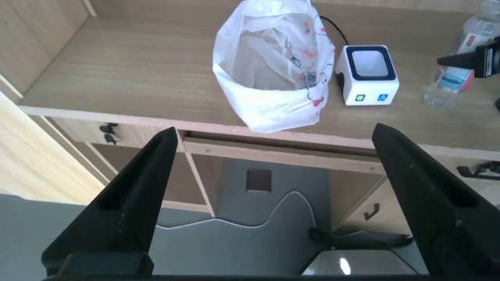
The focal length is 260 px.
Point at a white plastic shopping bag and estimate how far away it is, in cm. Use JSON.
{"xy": [275, 48], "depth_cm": 58.8}
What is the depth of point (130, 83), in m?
0.537
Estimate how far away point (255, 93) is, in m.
0.384
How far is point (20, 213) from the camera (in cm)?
110.4
